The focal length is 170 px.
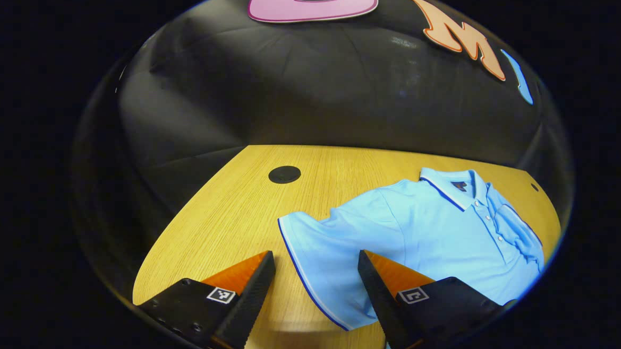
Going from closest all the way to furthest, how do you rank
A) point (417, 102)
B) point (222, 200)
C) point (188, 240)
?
1. point (188, 240)
2. point (222, 200)
3. point (417, 102)

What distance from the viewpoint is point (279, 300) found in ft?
0.340

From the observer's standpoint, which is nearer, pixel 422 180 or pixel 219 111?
pixel 422 180

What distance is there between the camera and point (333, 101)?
0.312m

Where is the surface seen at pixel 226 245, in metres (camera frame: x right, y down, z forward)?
(-0.092, 0.085, 0.153)

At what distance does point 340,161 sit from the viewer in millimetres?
319

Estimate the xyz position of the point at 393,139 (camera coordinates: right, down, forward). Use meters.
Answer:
(0.186, -0.093, 0.345)

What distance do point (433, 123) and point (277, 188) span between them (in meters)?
0.368

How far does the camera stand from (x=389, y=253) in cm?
14.0

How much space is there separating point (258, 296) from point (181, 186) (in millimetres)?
522

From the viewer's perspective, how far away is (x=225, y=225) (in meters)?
0.178

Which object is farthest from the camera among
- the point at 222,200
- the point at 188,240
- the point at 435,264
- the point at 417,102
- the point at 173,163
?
the point at 173,163

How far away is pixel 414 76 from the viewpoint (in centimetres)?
24.4

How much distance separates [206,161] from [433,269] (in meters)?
0.509

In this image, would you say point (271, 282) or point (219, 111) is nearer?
point (271, 282)

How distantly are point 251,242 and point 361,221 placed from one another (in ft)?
0.410

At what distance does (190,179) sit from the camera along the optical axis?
416mm

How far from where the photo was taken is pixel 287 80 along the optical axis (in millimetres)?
291

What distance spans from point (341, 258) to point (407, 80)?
1.215ft

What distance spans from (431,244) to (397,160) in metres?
0.228

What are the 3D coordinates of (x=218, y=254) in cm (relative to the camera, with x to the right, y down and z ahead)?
(-9.8, 9.3, 14.0)

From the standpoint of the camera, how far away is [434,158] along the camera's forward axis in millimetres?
340

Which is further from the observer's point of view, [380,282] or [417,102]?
[417,102]
